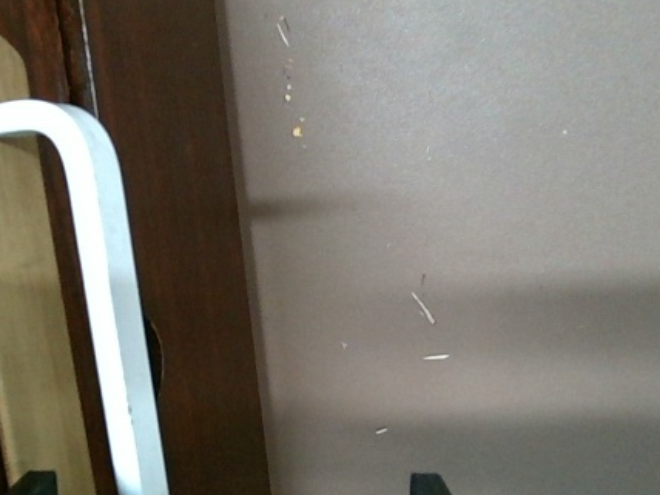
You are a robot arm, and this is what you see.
> Please tell me the depth of point column 563, row 378 as seen from the camera. Use cm. Number only.
26.7
> How far is point column 634, row 301 from me, looking through this camera? Use cm. Number only.
25.5
> Estimate depth: point column 398, row 2. Use cm. Number only.
26.1
